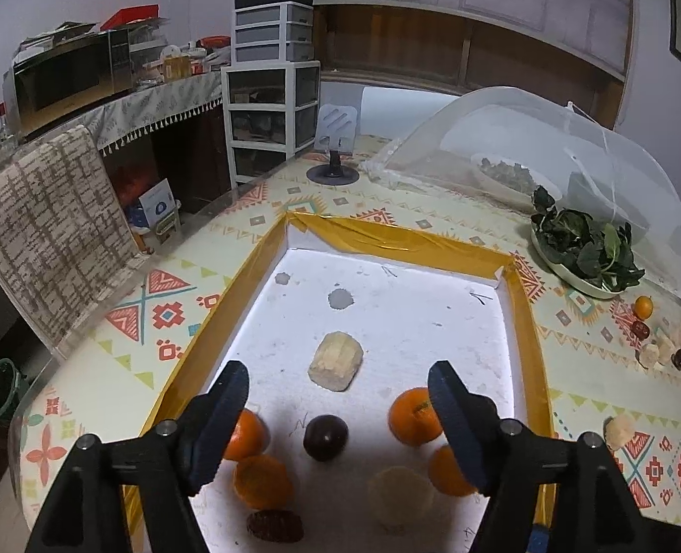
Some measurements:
Question: At what distance from the camera does the spot at (312, 372) appear? Roughly is fine.
Answer: 19 cm

Question: When you look at this picture and think about how far things are from the camera, which would you say is nearer, the spot at (360, 435) or the spot at (246, 151)?
Answer: The spot at (360, 435)

Question: Estimate how far from the lens the spot at (420, 423) is. Roughly is fine.
Answer: 16 cm

Question: Please give distance of the spot at (360, 435) from the spot at (472, 227). Roughly is fine.
Answer: 31 cm

Question: Which of these is closer to the viewer: the spot at (172, 462) or the spot at (472, 227)?
Answer: The spot at (172, 462)

